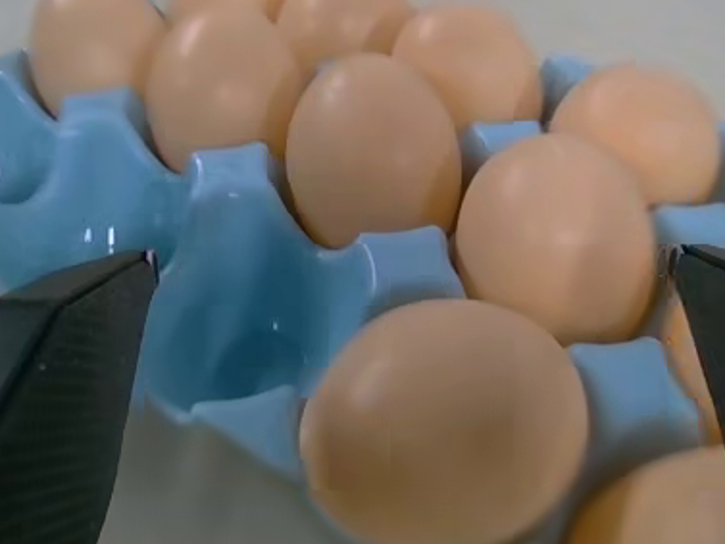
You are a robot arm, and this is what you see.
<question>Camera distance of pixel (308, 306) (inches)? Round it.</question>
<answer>6</answer>
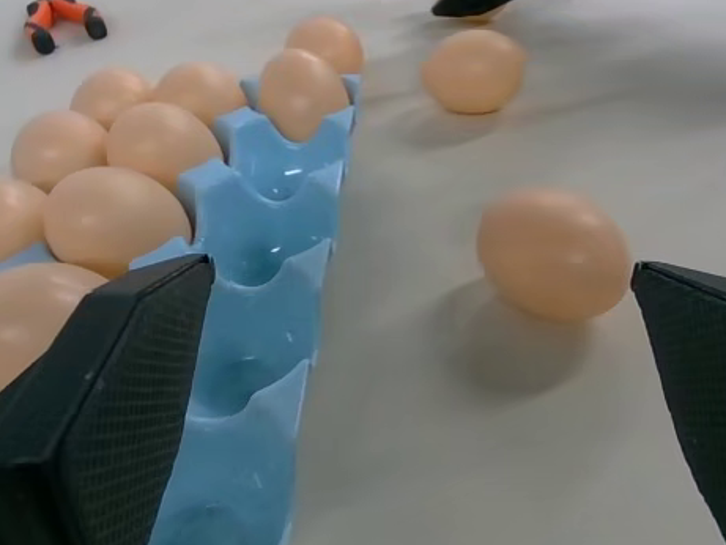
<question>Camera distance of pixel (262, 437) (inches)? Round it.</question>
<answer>5</answer>
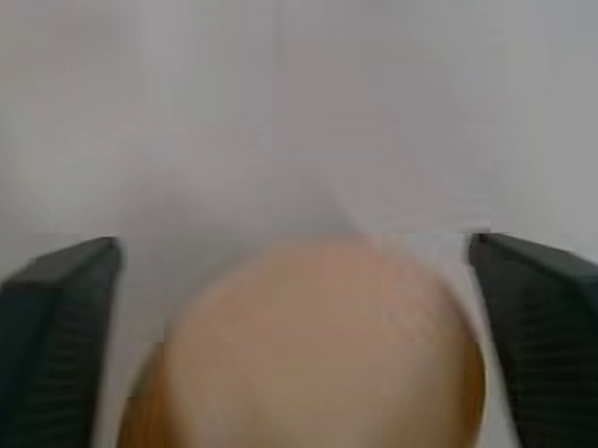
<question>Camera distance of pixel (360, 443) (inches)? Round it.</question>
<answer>3</answer>
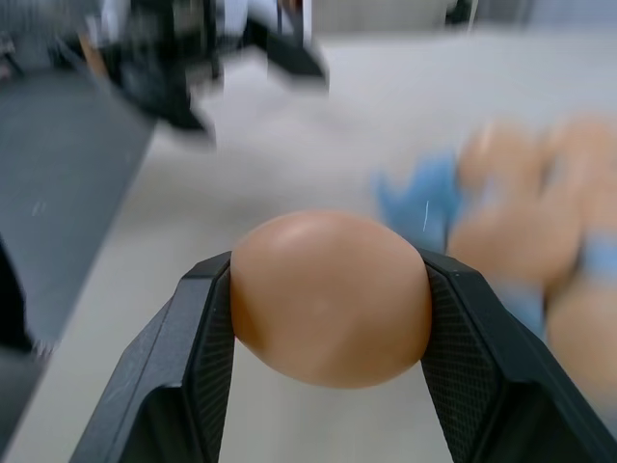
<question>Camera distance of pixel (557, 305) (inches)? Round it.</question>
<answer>5</answer>
